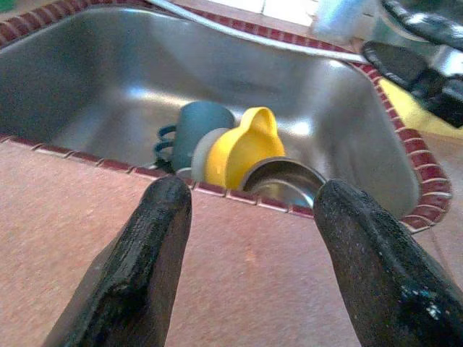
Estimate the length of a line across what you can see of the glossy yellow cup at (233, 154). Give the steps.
Actual size: about 10.5 cm
Opposite edges: (205, 174), (276, 125)
Size in the image = sqrt((276 - 205)^2 + (174 - 125)^2) = 86 px
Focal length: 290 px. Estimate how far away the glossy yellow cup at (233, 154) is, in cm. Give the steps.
Distance from the camera = focal length * actual size / size in the image = 290 * 10.5 / 86 = 35.4 cm
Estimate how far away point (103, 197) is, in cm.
15.5
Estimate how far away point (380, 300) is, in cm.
6.5
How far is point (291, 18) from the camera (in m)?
0.47
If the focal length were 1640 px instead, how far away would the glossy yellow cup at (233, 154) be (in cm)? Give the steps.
Distance from the camera = focal length * actual size / size in the image = 1640 * 10.5 / 86 = 200.2 cm
